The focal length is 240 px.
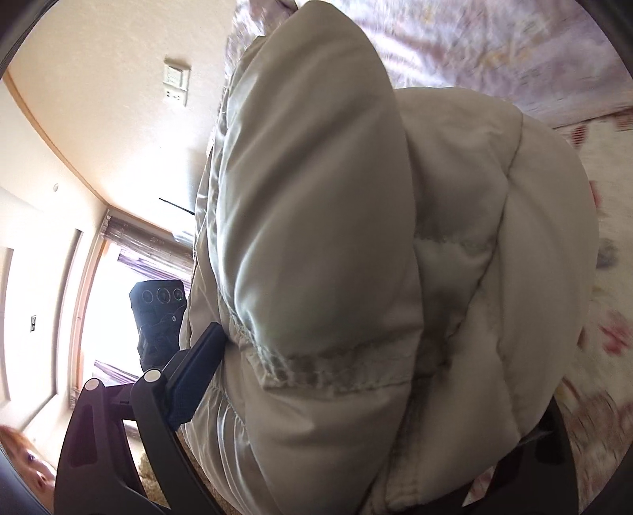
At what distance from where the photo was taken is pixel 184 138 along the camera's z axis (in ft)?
2.341

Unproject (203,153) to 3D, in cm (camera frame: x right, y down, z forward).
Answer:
(-42.8, -39.5, 80.2)

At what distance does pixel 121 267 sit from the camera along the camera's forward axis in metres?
2.705

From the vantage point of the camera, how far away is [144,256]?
2.533 m

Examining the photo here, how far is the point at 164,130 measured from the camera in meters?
0.688

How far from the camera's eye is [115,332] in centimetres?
234.5

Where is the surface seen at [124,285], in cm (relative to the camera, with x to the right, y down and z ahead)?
(-272.4, 40.4, 266.1)

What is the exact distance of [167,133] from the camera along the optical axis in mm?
707

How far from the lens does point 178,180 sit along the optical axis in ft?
3.604

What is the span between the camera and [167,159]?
2.960 feet

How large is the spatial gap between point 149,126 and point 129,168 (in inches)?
26.17

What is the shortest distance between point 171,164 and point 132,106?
40.5cm

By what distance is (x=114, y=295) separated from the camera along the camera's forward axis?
2.523 meters

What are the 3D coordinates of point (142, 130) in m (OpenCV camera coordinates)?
(-0.701, -0.514, 0.702)
